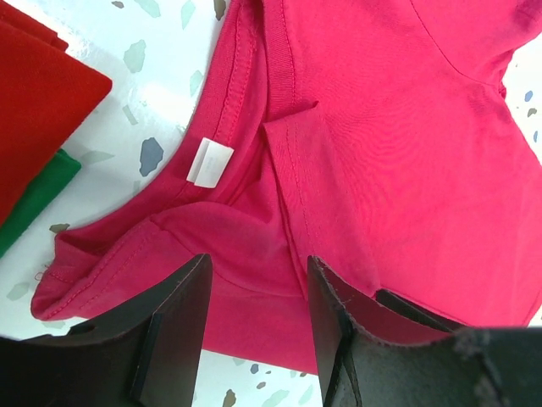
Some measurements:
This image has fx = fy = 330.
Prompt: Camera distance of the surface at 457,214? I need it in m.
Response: Approx. 0.338 m.

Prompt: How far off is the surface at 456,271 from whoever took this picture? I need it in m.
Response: Approx. 0.371 m.

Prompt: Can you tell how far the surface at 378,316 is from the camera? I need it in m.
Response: Approx. 0.080 m.

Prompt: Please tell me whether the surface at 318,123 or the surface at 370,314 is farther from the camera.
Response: The surface at 318,123.

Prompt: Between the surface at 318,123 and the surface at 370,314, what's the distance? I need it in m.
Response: Approx. 0.157 m.

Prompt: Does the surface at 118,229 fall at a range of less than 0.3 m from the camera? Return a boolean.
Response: True

